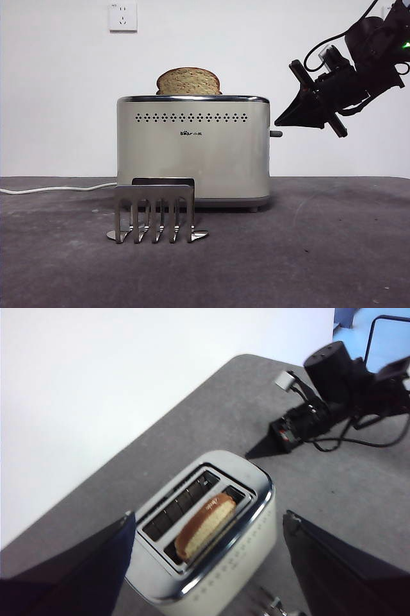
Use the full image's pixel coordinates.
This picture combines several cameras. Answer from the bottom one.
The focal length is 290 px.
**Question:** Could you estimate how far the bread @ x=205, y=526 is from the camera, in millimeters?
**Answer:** 377

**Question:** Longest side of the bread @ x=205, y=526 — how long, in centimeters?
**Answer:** 10.7

